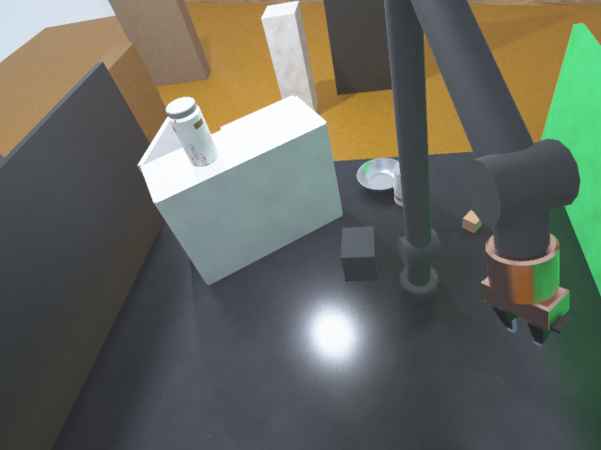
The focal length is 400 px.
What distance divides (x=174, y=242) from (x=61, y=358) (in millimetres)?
410

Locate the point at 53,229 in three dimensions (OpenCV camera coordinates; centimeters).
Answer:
(-60.9, 1.1, 100.0)

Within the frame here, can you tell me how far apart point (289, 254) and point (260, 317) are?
0.199 meters

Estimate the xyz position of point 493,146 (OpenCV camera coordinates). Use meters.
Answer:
(0.181, -0.074, 0.377)

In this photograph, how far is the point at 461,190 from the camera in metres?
1.127

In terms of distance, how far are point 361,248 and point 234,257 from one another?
338 mm

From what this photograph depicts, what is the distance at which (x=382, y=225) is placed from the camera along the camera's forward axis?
1.098m

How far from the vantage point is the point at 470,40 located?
408 mm

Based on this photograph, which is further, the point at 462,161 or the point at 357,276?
the point at 462,161

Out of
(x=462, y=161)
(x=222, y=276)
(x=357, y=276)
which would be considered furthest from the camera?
(x=462, y=161)

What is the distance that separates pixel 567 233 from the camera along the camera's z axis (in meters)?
0.963

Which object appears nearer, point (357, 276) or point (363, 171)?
point (357, 276)

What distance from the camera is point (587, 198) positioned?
893 mm

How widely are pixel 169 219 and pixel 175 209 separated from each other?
29mm

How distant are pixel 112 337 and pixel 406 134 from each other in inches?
33.97

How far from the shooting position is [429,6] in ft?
1.433

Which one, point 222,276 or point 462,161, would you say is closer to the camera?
point 222,276

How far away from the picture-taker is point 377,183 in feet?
3.970

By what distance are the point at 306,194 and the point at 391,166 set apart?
334mm

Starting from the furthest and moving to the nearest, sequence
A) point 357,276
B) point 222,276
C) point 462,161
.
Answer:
point 462,161 → point 222,276 → point 357,276

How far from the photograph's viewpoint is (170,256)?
1.179 metres

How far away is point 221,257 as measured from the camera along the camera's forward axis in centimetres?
103.7

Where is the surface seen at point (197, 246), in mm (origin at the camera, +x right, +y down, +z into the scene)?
(-250, 53, 979)
